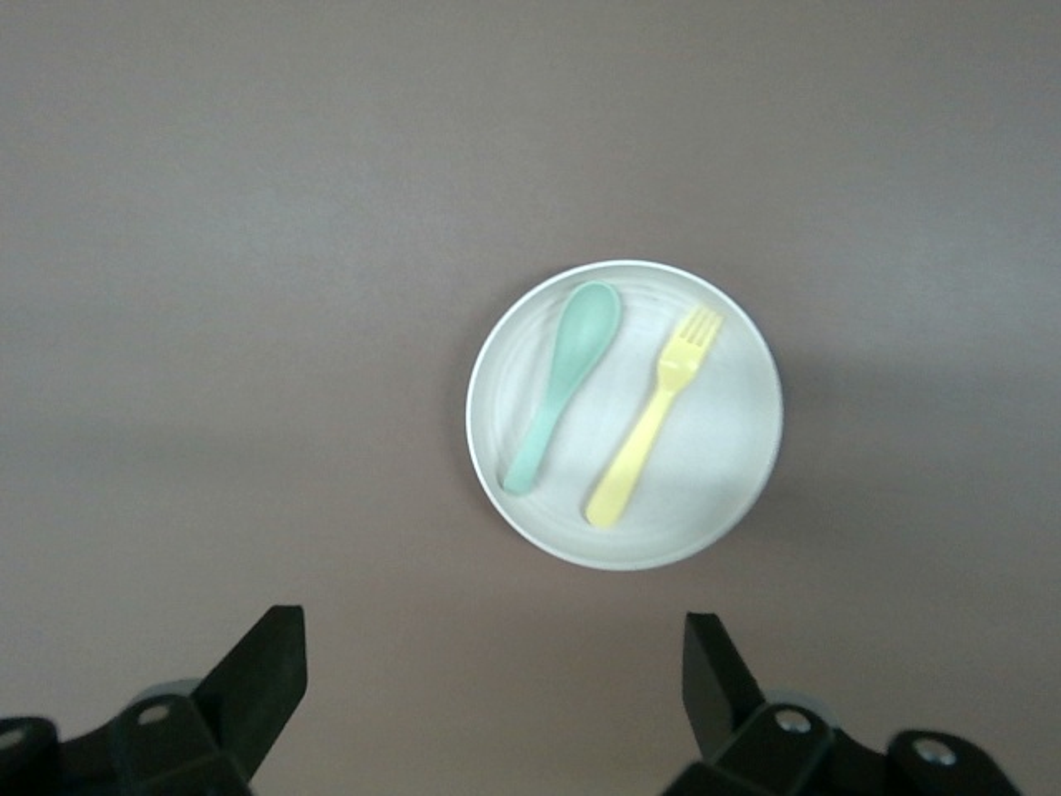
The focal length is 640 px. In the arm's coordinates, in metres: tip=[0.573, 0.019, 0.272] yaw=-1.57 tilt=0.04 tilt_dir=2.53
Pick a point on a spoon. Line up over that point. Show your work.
Spoon: at (587, 327)
Going straight down, the gripper lands at: (529, 452)
Offset right in the image: about 0.039 m
Offset up in the image: about 0.081 m
Image right, in the arm's axes = (cos(yaw), sin(yaw)) = (cos(-1.57), sin(-1.57)) = (0.001, -1.000)
Image up, in the arm's axes = (-sin(yaw), cos(yaw)) = (1.000, 0.001)
Move = offset right * image right + offset up * image up = 0.039 * (0.001, -1.000) + 0.081 * (1.000, 0.001) = (0.081, -0.039) m
New position = tip + move = (0.573, 0.019) + (0.081, -0.039) = (0.654, -0.020) m
Length of the move = sqrt(0.081^2 + (-0.039)^2) = 0.090 m
Lined up already (within 0.02 m)? 0.090 >= 0.02, so no
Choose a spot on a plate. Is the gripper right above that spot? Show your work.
Plate: at (713, 456)
Going straight down, the gripper lands at: (529, 452)
Offset right in the image: about 0.123 m
Offset up in the image: about -0.007 m
Image right, in the arm's axes = (cos(yaw), sin(yaw)) = (cos(-1.57), sin(-1.57)) = (0.001, -1.000)
Image up, in the arm's axes = (-sin(yaw), cos(yaw)) = (1.000, 0.001)
Move = offset right * image right + offset up * image up = 0.123 * (0.001, -1.000) + (-0.007) * (1.000, 0.001) = (-0.007, -0.123) m
New position = tip + move = (0.573, 0.019) + (-0.007, -0.123) = (0.566, -0.104) m
Length of the move = sqrt((-0.007)^2 + (-0.123)^2) = 0.123 m
Lined up (within 0.02 m)? 0.123 >= 0.02, so no
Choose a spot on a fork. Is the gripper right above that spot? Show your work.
Fork: at (683, 355)
Going straight down, the gripper lands at: (529, 452)
Offset right in the image: about 0.101 m
Offset up in the image: about 0.062 m
Image right, in the arm's axes = (cos(yaw), sin(yaw)) = (cos(-1.57), sin(-1.57)) = (0.001, -1.000)
Image up, in the arm's axes = (-sin(yaw), cos(yaw)) = (1.000, 0.001)
Move = offset right * image right + offset up * image up = 0.101 * (0.001, -1.000) + 0.062 * (1.000, 0.001) = (0.062, -0.101) m
New position = tip + move = (0.573, 0.019) + (0.062, -0.101) = (0.635, -0.082) m
Length of the move = sqrt(0.062^2 + (-0.101)^2) = 0.119 m
Lined up (within 0.02 m)? 0.119 >= 0.02, so no
